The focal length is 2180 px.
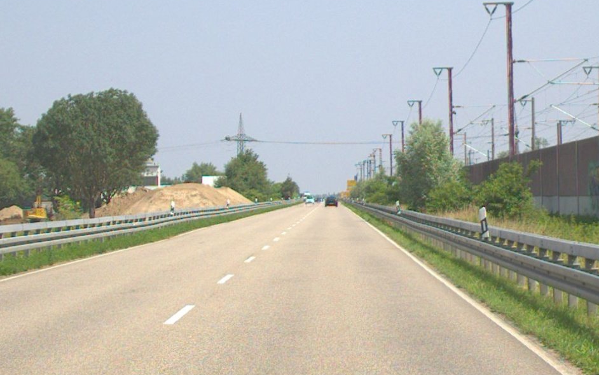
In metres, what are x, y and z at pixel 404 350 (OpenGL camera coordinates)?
(1.01, -1.56, -21.01)

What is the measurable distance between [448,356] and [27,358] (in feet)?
12.7

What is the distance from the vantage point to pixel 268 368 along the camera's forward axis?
61.7 feet

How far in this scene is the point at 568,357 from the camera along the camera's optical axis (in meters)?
20.1

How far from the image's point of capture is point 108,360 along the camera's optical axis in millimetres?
19607

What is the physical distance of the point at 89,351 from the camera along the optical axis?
811 inches

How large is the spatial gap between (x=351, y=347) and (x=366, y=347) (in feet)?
0.49

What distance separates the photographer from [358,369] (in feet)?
61.9

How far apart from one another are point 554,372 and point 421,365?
126 centimetres

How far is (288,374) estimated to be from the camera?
18.3 m

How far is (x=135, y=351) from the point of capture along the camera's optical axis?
20.6 m

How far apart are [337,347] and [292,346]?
44cm

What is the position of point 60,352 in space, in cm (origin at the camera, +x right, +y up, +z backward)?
(-226, -154, -2059)

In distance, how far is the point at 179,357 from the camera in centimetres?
1975

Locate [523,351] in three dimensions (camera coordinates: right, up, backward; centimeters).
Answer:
(217, -157, -2104)

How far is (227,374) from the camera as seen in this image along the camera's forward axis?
18221 millimetres

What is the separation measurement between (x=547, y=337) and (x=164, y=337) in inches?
161
